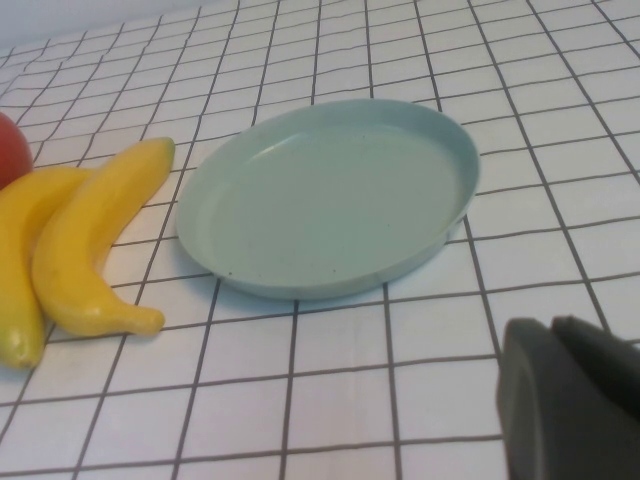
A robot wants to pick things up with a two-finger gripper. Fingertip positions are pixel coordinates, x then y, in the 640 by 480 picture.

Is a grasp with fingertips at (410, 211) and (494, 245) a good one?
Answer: Yes

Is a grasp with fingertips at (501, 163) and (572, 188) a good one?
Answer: No

